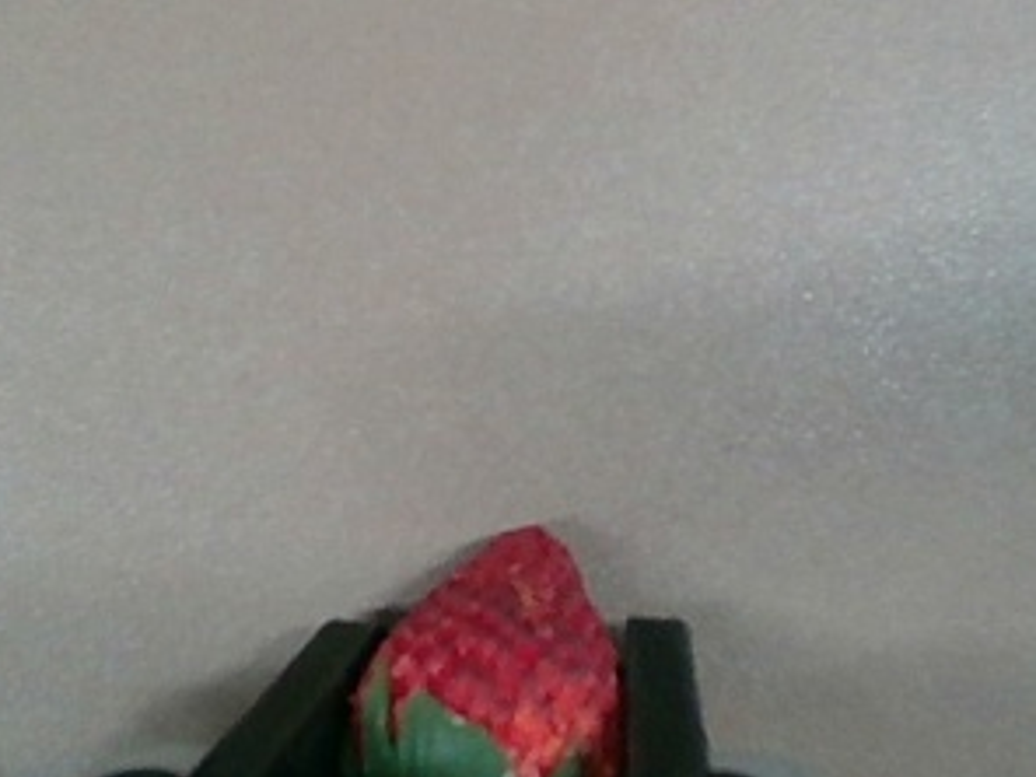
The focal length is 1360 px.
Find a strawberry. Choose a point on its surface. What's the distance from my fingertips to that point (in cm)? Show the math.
Where the fingertips would meet: pixel (492, 748), depth ≈ 16.4 cm
Strawberry: pixel (484, 701), depth ≈ 13.5 cm
Ahead = object depth − fingertip depth = 13.5 − 16.4 = -2.9 cm
Right of the fingertips ≈ 0.1 cm
Down from the fingertips ≈ -1.6 cm
Distance = √(ahead² + right² + down²) = √((-2.9)² + 0.1² + (-1.6)²) = 3.3 cm
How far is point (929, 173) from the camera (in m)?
0.175
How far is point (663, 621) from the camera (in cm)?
16.0
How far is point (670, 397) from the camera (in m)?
0.167
